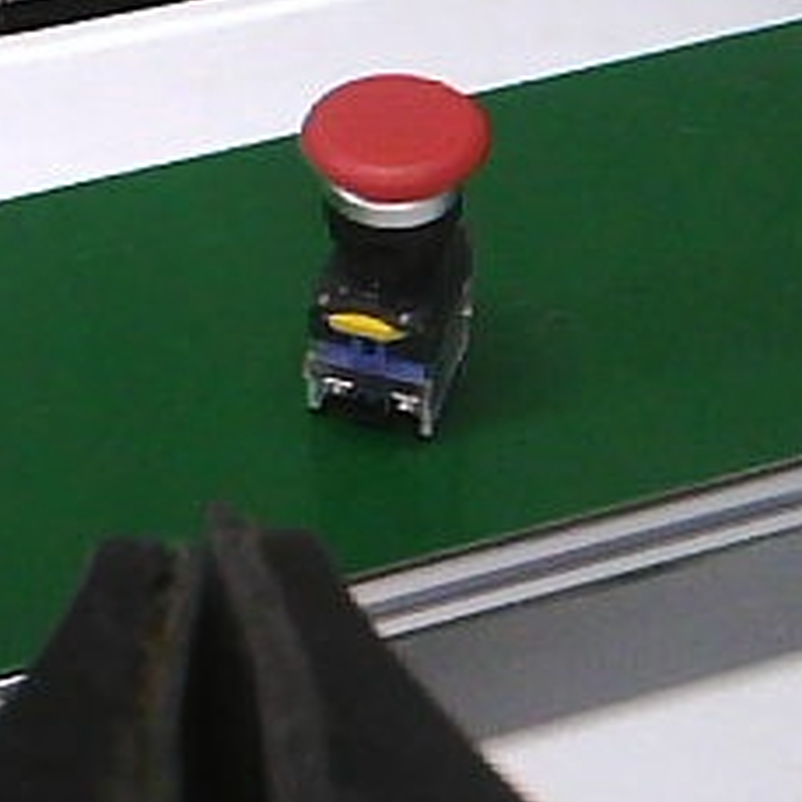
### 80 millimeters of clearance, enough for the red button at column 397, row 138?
yes

